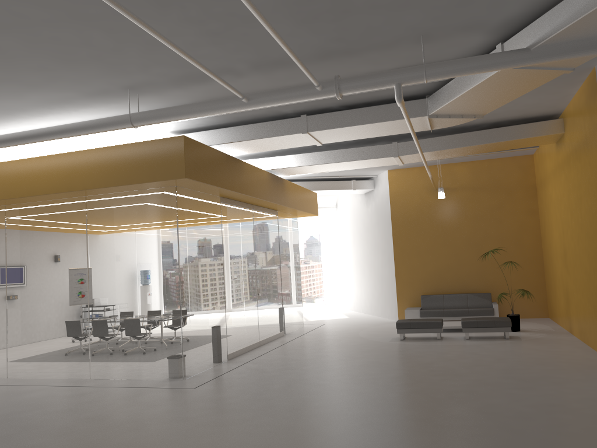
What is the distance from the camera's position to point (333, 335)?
13.1 m

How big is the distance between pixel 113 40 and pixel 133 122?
1.70 meters

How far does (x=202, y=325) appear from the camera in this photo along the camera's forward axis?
30.8ft

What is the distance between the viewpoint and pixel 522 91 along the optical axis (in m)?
7.47

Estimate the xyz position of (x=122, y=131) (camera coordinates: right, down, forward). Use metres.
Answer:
(-3.31, -1.74, 9.74)

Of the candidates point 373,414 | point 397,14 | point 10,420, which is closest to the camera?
point 397,14

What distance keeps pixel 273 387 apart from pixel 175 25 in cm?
518

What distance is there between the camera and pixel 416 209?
50.0ft

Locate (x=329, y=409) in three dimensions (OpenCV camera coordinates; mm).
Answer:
(386, 2296, 6394)

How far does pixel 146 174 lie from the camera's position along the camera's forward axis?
27.8 feet

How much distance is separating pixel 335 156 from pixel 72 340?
6486 millimetres

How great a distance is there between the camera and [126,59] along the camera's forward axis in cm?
650

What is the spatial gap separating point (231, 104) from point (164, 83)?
113cm

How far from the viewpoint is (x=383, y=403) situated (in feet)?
21.5

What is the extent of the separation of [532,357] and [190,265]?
20.1 ft

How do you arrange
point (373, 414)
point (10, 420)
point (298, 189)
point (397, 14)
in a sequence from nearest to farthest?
point (397, 14)
point (373, 414)
point (10, 420)
point (298, 189)

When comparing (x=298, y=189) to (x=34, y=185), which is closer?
(x=34, y=185)

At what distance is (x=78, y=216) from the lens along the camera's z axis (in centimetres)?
946

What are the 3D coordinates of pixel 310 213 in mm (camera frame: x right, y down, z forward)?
(349, -298, 15095)

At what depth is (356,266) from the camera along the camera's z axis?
18.7 m

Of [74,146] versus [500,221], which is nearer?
[74,146]

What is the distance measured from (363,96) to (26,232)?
6753 millimetres

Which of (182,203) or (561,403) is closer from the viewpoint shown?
(561,403)
